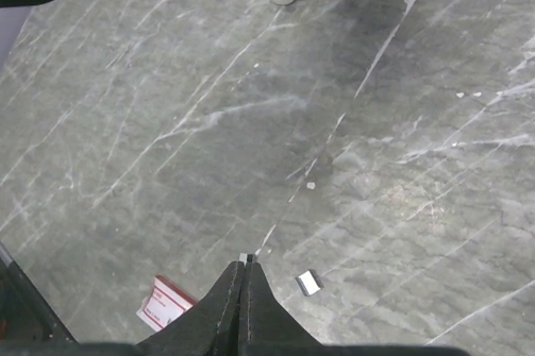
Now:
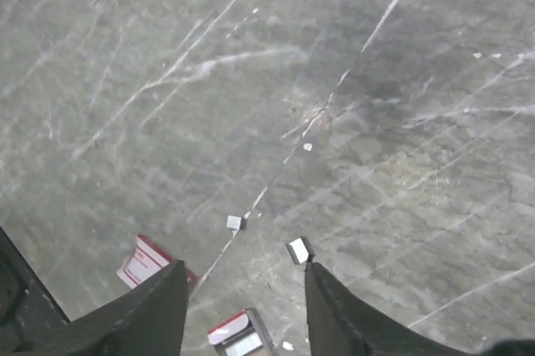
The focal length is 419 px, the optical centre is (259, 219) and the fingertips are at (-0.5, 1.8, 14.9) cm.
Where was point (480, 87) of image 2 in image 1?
[465, 123]
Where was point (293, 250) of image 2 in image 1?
[302, 282]
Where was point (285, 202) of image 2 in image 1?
[293, 238]
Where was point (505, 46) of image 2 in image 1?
[485, 85]
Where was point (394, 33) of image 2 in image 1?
[383, 79]
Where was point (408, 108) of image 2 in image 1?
[401, 146]
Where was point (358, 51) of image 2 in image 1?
[352, 96]
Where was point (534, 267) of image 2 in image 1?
[530, 287]
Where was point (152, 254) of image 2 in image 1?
[170, 293]
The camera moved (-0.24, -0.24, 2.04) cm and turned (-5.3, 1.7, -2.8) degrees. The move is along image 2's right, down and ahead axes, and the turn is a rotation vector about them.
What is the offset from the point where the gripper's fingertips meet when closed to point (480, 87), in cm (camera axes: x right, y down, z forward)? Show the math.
Same point in image 1: (465, 123)
Lens distortion: small
Without the rotation = (465, 123) rotated by (5.3, -1.7, 2.8) degrees = (460, 93)
Disparity in x = 460 - 480 = -20 px
Pixels from centre = 460 - 259 = 201 px
Depth = (focal length * move right - pixels from centre * move ahead) / disparity = (419 * (-0.24) - 201 * 2.04) / (-20) = (-100.56 - 410.04) / (-20) = -510.6 / (-20) = 25.5 cm
Right of the camera ≈ 13.5 cm
Down from the camera ≈ -8.2 cm
From the fingertips = (right, down, depth) - fingertips = (13.5, -8.2, 25.5) - (-0.5, 1.8, 14.9) = (14.0, -10.0, 10.6) cm
Between the fingers? no
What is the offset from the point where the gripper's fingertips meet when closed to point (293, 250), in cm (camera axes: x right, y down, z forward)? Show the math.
Same point in image 1: (302, 282)
Lens distortion: small
Without the rotation = (302, 282) rotated by (5.3, -1.7, 2.8) degrees = (287, 244)
Disparity in x = 287 - 293 = -6 px, too small to triangulate
Estimated depth ≈ 29.8 cm
Right of the camera = (x - centre x) * depth / focal length = (293 - 259) * 29.8 / 419 = 2.4 cm
Down from the camera = (y - centre y) * depth / focal length = (250 - 219) * 29.8 / 419 = 2.2 cm
From the fingertips = (right, down, depth) - fingertips = (2.4, 2.2, 29.8) - (-0.5, 1.8, 14.9) = (2.9, 0.4, 14.9) cm
Between the fingers? no
